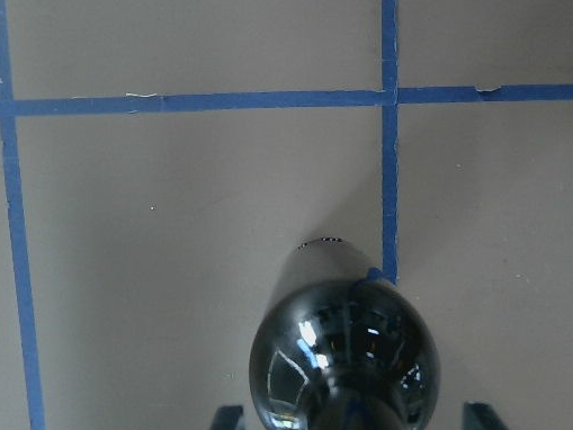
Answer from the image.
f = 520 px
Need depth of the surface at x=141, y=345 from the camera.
about 13.8 in
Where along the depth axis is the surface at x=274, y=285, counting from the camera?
about 13.3 in
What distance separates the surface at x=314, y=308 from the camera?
about 7.3 in
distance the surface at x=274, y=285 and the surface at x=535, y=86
about 8.2 in
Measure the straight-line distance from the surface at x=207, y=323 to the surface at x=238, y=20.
about 7.7 in
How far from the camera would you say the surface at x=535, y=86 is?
about 12.7 in
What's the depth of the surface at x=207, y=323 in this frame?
about 13.7 in
